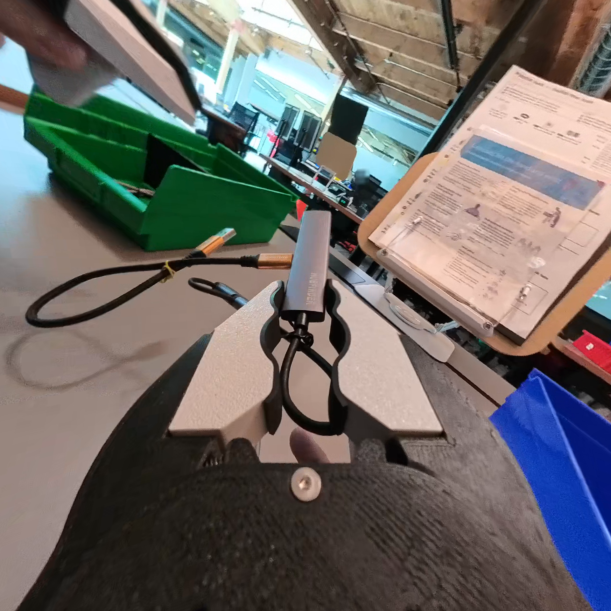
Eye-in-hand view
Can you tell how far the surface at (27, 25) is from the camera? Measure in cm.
about 11.6 centimetres
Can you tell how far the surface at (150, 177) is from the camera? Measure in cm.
about 41.9 centimetres
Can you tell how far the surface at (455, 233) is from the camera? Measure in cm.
about 43.1 centimetres
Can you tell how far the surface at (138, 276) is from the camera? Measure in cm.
about 25.3 centimetres
